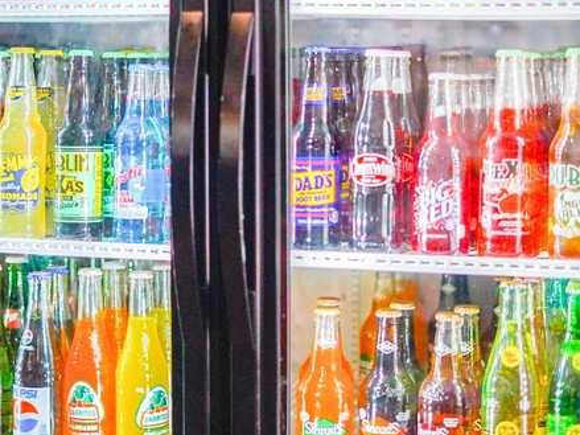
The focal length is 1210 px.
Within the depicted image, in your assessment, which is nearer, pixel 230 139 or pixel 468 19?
pixel 230 139

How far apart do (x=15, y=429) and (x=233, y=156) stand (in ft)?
2.50

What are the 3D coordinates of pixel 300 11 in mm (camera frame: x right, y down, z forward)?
(17, -331, 1933)

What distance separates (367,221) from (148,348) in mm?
471

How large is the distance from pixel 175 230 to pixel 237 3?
0.36m

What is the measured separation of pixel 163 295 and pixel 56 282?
0.21m

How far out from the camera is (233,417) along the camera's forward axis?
75.4 inches

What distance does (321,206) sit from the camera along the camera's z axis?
206cm

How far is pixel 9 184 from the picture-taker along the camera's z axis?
221 centimetres

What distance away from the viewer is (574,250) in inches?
76.5

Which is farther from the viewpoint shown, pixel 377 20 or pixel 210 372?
pixel 377 20

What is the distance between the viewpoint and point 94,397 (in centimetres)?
220

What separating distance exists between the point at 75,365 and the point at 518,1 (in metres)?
1.03

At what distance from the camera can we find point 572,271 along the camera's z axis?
1.83 metres

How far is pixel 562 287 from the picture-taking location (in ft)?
6.99

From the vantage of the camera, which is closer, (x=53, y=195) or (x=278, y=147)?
(x=278, y=147)

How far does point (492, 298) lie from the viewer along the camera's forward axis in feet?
7.33

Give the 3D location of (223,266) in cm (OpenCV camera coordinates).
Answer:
(-10, 7, 183)

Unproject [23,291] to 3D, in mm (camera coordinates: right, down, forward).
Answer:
(-522, 145, 2370)

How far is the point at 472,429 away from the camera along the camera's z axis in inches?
80.6

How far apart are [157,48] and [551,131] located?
2.67ft
